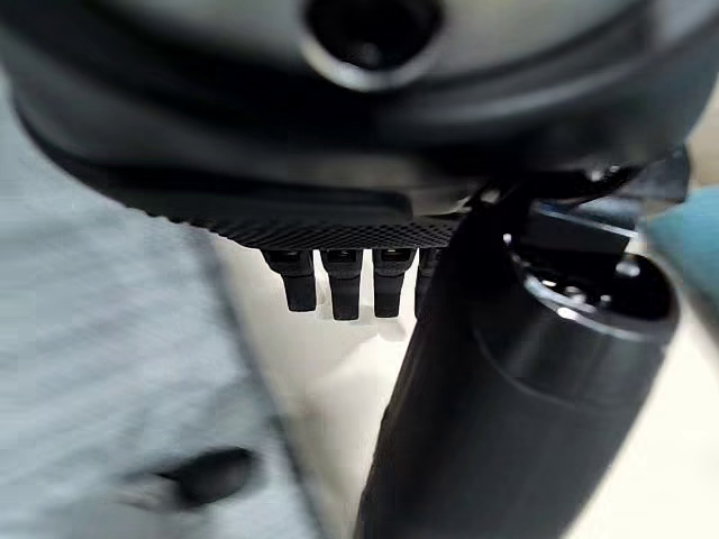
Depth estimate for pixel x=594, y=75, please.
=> It's 4.5 cm away.
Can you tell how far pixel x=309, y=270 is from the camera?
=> It's about 15.3 cm away.
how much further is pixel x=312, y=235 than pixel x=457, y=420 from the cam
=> Pixel x=312, y=235 is farther by 2.4 cm.
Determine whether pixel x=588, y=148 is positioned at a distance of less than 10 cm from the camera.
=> Yes.
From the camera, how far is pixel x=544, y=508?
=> Its depth is about 6.3 cm.
